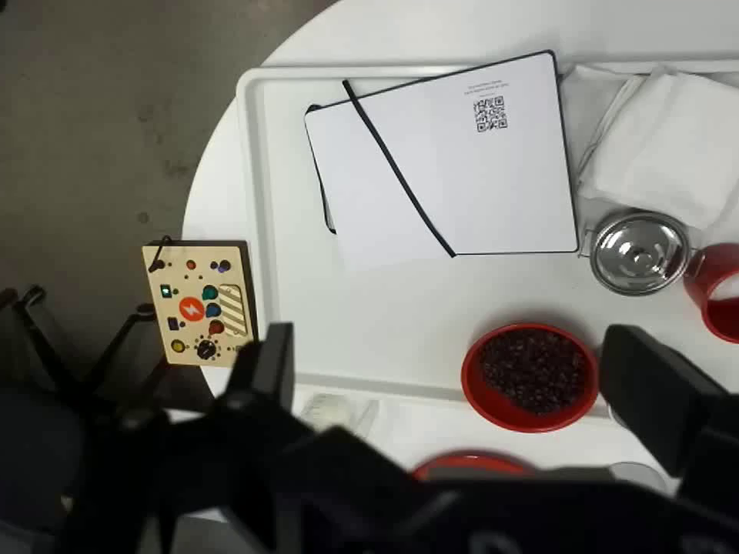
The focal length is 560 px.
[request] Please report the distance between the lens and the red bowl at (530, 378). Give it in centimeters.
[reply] Roughly 76.0 cm from the viewpoint.
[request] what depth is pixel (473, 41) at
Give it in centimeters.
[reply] The depth is 63.6 cm.
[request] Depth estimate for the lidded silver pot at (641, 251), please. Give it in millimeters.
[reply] It's roughly 673 mm from the lens.
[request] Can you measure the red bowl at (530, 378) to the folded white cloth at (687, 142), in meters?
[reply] That's roughly 0.335 m.
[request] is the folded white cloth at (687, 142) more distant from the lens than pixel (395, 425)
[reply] No.
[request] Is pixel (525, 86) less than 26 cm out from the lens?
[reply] No.
